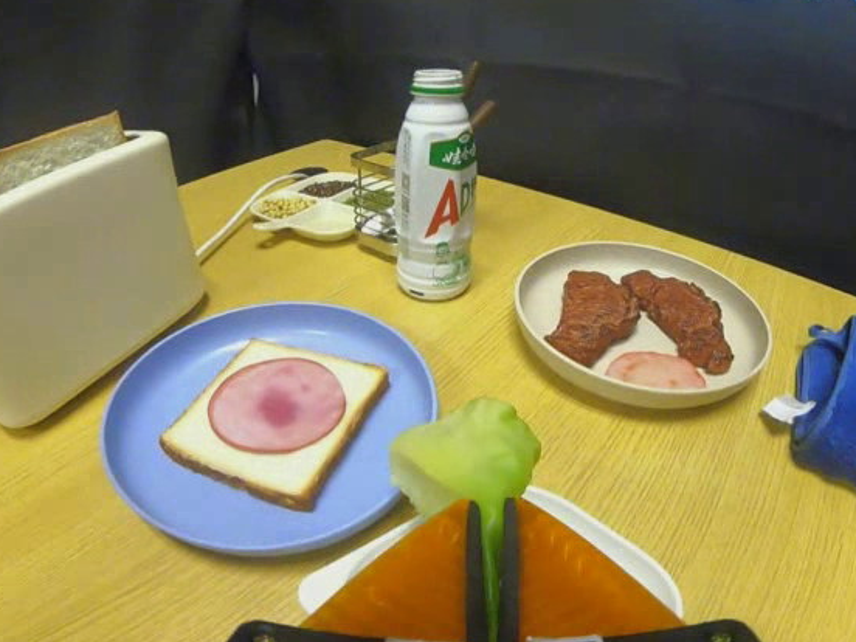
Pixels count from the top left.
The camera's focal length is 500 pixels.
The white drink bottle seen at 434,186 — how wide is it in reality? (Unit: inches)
2.4 inches
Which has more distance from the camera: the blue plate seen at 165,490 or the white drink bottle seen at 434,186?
The white drink bottle
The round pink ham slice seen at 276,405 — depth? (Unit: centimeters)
26.3 centimeters
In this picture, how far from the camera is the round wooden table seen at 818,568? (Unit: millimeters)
188 millimeters
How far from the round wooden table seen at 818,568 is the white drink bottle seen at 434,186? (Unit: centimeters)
38.9 centimeters
